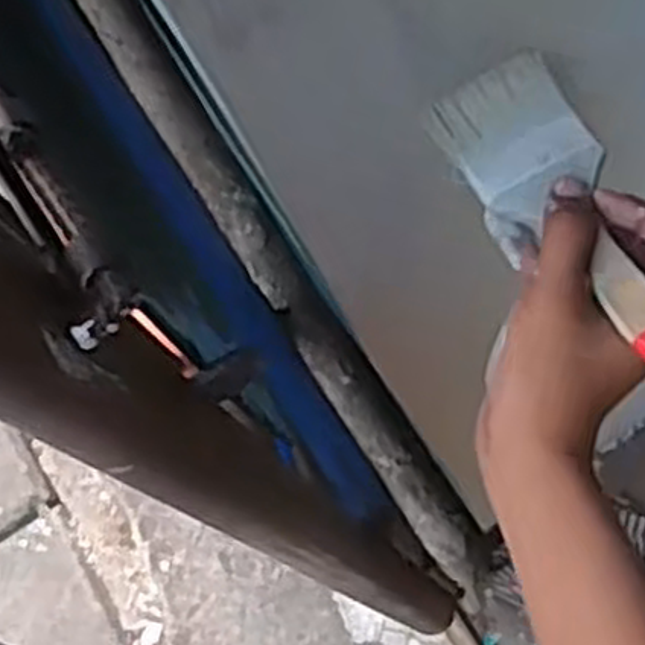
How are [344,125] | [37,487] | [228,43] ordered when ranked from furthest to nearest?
1. [37,487]
2. [344,125]
3. [228,43]

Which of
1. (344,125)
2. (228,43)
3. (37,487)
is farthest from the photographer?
(37,487)

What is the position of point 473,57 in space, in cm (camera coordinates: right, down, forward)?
(7.1, -12.5, 51.0)

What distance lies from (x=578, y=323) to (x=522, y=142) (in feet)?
0.311

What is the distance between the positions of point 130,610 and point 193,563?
0.675 feet

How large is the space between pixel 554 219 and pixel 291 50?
0.424 ft

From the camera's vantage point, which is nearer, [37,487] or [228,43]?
[228,43]

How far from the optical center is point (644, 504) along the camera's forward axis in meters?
1.294

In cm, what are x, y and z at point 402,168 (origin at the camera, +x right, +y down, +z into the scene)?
(4.0, -7.6, 54.0)

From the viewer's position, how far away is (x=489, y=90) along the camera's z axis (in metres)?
0.510

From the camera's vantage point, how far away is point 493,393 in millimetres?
456

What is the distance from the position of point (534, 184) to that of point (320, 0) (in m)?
0.122

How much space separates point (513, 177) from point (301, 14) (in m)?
0.117

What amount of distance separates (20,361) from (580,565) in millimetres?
223

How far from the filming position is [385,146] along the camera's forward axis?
528 mm

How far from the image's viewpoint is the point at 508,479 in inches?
17.62

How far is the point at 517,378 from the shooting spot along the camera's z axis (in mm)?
448

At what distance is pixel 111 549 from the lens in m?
1.754

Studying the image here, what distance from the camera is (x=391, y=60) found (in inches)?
19.48

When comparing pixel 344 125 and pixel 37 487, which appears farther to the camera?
pixel 37 487

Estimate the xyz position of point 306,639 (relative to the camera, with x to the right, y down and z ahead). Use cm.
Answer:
(-1.9, 42.4, 147.9)

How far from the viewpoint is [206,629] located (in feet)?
5.104
